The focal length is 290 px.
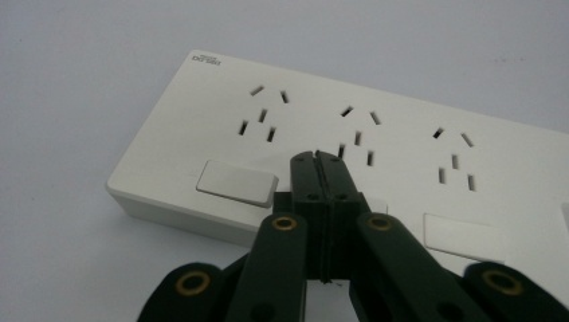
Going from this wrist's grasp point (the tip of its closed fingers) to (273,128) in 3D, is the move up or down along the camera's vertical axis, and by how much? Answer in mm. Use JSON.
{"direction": "up", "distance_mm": 22}

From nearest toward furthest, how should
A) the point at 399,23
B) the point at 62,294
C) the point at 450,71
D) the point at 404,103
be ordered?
the point at 62,294
the point at 404,103
the point at 450,71
the point at 399,23

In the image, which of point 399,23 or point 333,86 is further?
point 399,23

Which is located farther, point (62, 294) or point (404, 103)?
point (404, 103)

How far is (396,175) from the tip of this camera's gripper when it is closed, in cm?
3.8

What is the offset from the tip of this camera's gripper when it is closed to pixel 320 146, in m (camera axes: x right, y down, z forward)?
(0.006, -0.014, 0.013)

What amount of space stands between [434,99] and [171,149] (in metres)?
0.158

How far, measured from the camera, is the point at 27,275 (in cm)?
11.4

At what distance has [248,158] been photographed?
0.120m

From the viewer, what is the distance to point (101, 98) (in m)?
0.162

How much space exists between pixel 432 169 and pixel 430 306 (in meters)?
0.089

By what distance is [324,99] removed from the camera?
0.141m

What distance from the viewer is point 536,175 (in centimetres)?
12.8

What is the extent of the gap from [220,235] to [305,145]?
52 millimetres

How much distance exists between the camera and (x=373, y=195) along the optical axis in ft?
0.381

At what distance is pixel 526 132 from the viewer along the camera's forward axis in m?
0.142

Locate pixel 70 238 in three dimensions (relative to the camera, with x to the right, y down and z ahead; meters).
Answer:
(-0.091, 0.032, 0.122)

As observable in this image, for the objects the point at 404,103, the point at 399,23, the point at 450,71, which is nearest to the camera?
the point at 404,103

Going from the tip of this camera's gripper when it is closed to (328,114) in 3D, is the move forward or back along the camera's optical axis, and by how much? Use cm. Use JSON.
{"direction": "forward", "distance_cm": 2.2}

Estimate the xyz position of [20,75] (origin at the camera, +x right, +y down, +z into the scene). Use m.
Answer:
(-0.151, -0.049, 0.166)

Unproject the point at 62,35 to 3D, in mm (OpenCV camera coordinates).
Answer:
(-143, -81, 186)

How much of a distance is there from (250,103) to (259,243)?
0.085 meters

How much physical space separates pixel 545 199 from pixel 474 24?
0.171 m

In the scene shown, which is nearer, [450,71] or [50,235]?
[50,235]

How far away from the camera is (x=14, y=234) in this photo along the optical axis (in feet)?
0.397

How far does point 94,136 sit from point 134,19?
10.0 cm

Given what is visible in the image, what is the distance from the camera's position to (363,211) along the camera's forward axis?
79mm
